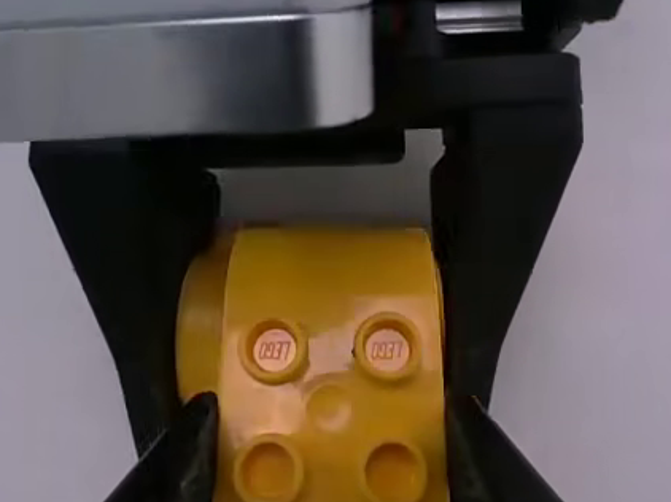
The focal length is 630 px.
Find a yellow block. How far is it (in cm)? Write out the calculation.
Location: (326, 343)
Edge pixels: (221, 407), (442, 397)
Apparent size = sqrt((442 - 221)^2 + (407 - 397)^2) = 221 px
Actual size ≈ 3.1 cm
Distance = focal length * actual size / apparent size = 630 * 3.1 / 221 = 8.8 cm
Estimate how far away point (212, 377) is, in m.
0.10
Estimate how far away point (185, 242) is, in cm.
11.6
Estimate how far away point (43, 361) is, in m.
0.16
